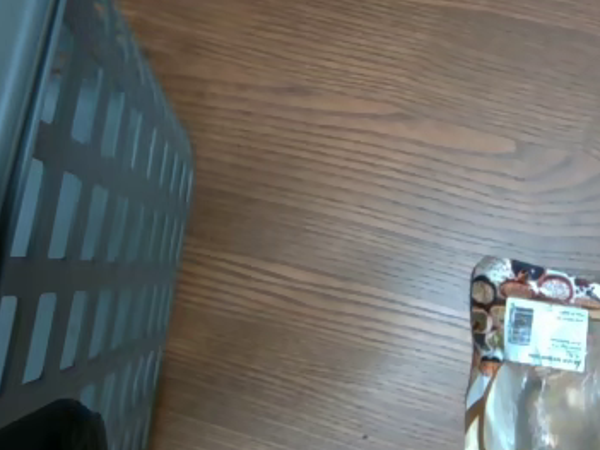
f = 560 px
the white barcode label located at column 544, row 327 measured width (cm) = 5
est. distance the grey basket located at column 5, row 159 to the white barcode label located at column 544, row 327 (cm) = 30
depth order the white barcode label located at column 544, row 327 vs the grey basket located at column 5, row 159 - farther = white barcode label
